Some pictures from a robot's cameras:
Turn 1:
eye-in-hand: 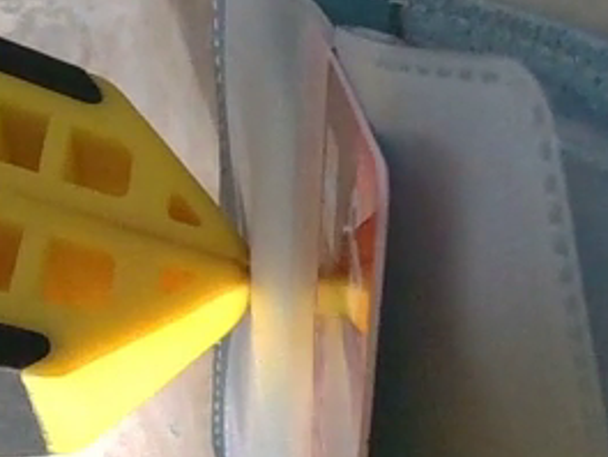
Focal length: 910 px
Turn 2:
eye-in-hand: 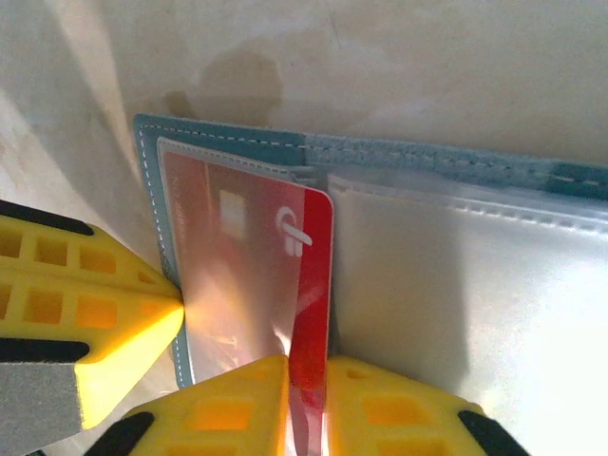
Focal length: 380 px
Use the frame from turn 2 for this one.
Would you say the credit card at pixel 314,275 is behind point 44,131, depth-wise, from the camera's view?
No
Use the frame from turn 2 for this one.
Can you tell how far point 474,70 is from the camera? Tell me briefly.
0.061 m, roughly.
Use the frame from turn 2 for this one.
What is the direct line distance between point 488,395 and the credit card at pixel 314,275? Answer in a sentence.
My estimate is 0.043 m.
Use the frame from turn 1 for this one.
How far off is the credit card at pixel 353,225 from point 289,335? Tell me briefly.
Best guess: 0.035 m.
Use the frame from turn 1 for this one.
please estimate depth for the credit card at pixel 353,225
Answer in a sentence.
It's about 0.088 m away.
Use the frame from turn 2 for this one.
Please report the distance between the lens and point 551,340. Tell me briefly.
Estimated at 0.065 m.
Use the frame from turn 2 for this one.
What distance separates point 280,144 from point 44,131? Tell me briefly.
0.120 m or so.
